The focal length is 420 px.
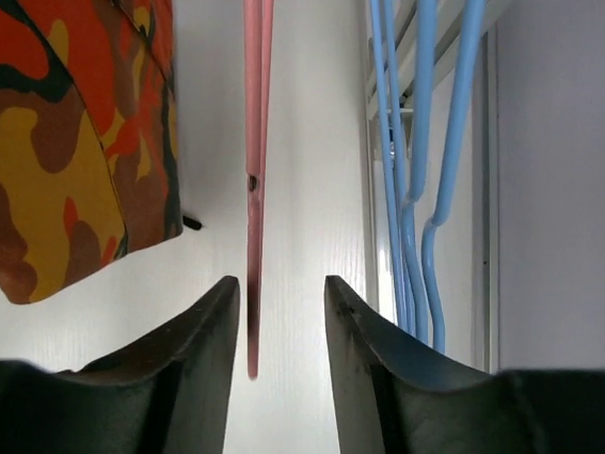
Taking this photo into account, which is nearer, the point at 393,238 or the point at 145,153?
the point at 145,153

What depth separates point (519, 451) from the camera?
33 mm

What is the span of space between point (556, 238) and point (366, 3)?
0.982 feet

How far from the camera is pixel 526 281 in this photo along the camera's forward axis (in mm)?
414

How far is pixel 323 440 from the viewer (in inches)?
17.18

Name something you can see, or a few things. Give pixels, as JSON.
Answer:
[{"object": "bare pale-pink wire hanger", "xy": [255, 182]}]

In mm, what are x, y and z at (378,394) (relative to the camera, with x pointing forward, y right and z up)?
(66, 12, -26)

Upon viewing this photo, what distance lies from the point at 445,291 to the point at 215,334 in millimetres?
379

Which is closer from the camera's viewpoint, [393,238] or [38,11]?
[38,11]

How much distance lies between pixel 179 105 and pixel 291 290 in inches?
9.07

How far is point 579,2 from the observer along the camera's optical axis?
0.338 m

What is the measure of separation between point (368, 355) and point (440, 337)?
1.246 feet

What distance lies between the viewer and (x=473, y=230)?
0.450 m

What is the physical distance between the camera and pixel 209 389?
9.0cm

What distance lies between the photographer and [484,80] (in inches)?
17.93

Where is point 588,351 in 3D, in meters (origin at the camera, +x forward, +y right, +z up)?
(0.329, 0.223, -0.098)

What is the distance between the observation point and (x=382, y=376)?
69 mm

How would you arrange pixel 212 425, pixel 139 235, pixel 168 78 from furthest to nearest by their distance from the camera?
pixel 168 78 > pixel 139 235 > pixel 212 425
